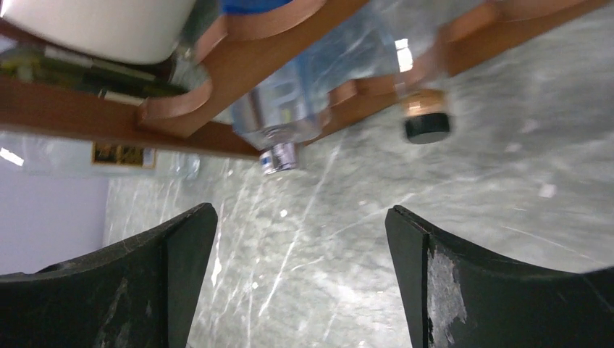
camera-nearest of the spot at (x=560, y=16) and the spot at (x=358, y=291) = the spot at (x=560, y=16)
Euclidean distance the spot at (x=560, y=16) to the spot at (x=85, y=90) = 47.1cm
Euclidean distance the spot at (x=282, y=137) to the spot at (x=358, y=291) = 14.3cm
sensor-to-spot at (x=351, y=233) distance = 27.3cm
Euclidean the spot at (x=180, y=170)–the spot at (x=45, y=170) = 16.0cm
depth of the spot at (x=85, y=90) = 38.5cm
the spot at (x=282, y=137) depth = 23.9cm
